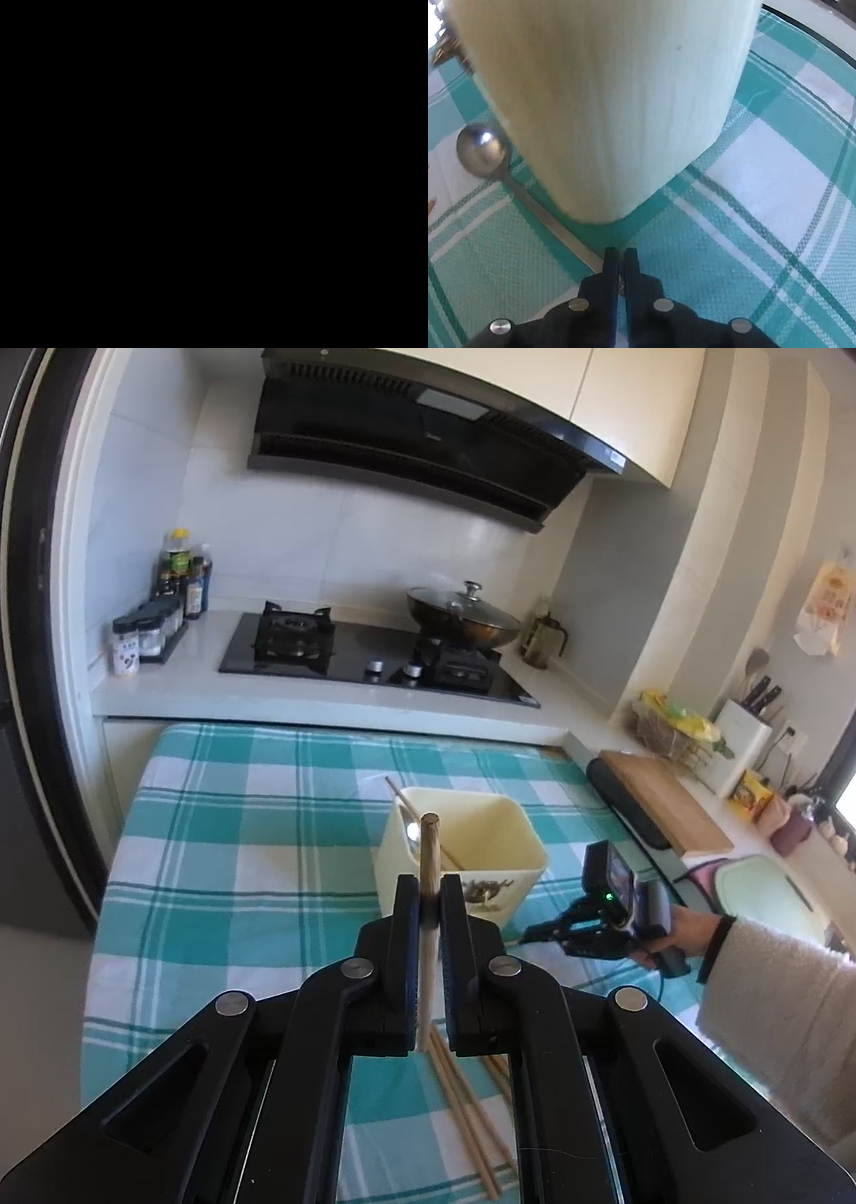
Is the spoon at (483, 152) more in the foreground than the spot at pixel (799, 71)? (yes/no)
Yes.
Camera distance of the spot at pixel (591, 109)? A rough figure will do.
3 inches.
Give me the difference in range between the spot at pixel (464, 178) and the spot at pixel (646, 343), the first being farther. A rough figure will do.
3 inches.
Calculate the distance from the spot at pixel (799, 71) to the spoon at (483, 152). A rough figure will do.
13 inches.
Find the real distance, not the image one, between the spot at pixel (589, 195) and the spot at pixel (646, 343). A rough figure will do.
3 inches.
